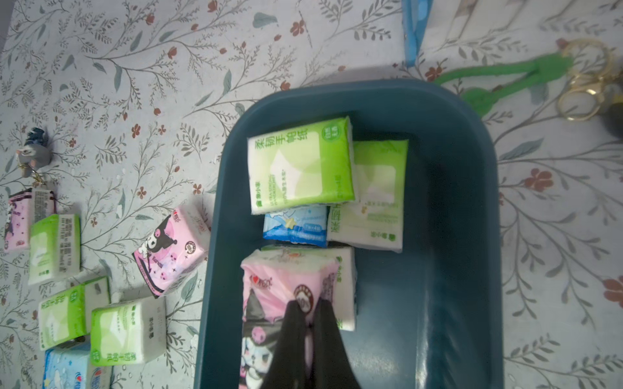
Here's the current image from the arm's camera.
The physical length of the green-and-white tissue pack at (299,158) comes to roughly 2.8 inches.
